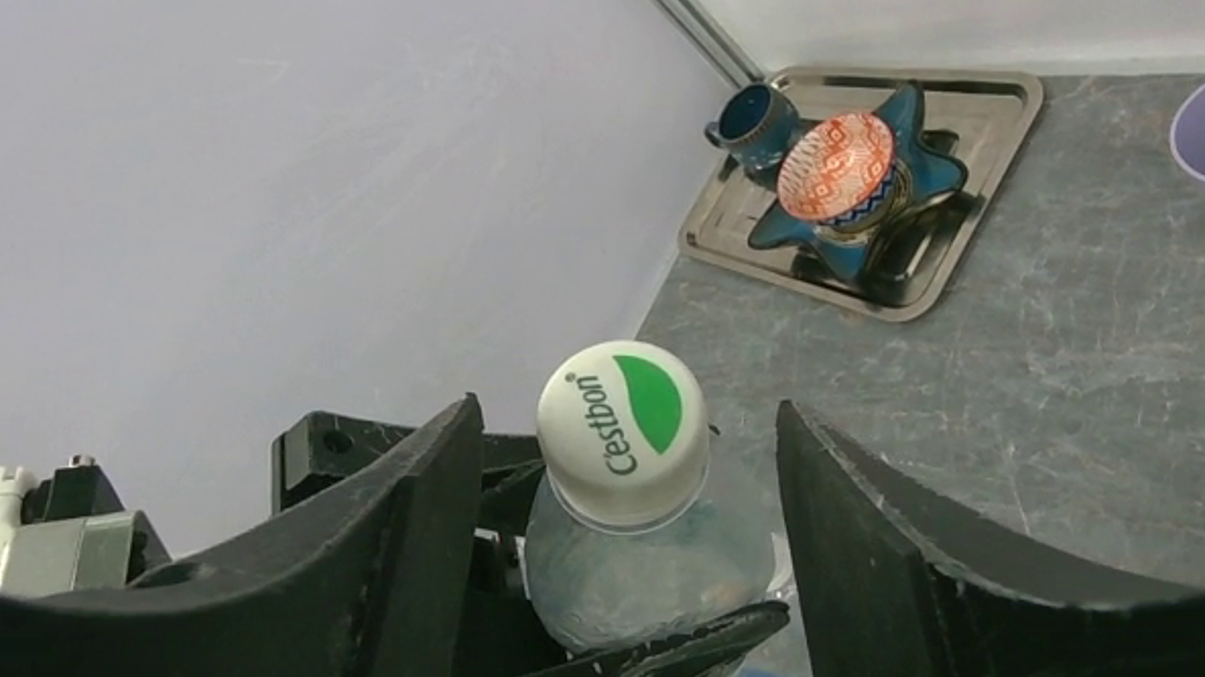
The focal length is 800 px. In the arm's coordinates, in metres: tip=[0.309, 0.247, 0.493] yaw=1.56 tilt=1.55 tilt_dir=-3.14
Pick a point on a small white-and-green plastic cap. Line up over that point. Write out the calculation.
Small white-and-green plastic cap: pixel (624, 411)
Going straight down, the gripper lands at: (630, 417)
Gap right in the picture: about 0.000 m
Gap up in the picture: about 0.001 m
Picture right, in the arm's axes = (cos(yaw), sin(yaw)) = (cos(1.56), sin(1.56)) = (0.011, 1.000)
Picture up, in the arm's axes = (-sin(yaw), cos(yaw)) = (-1.000, 0.011)
Move = gap right * picture right + gap up * picture up = 0.000 * (0.011, 1.000) + 0.001 * (-1.000, 0.011) = (-0.001, 0.000) m
Target = tip + move = (0.309, 0.247) + (-0.001, 0.000) = (0.308, 0.247) m
Distance to move = sqrt((-0.001)^2 + 0.000^2) = 0.001 m
Already lined up (within 0.02 m)? 0.001 < 0.02, so yes
